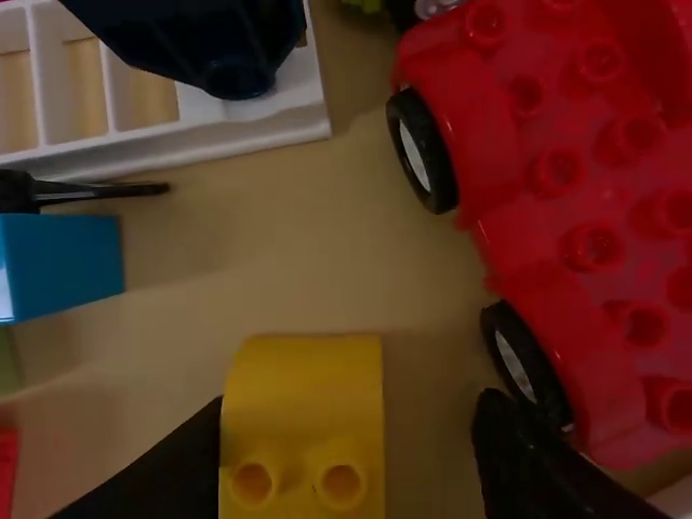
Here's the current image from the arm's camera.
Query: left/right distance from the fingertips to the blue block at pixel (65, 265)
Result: Around 6.0 cm left.
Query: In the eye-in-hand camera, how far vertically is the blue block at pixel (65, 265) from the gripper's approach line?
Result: 3.5 cm up in the tool frame.
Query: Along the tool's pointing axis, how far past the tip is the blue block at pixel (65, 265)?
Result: The blue block at pixel (65, 265): 0.6 cm.
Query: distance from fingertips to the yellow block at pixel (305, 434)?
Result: It measures 1.9 cm.
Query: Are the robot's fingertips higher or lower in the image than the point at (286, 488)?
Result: In the image, the robot's fingertips appear higher than the point at (286, 488).
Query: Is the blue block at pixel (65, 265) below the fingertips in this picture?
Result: No.
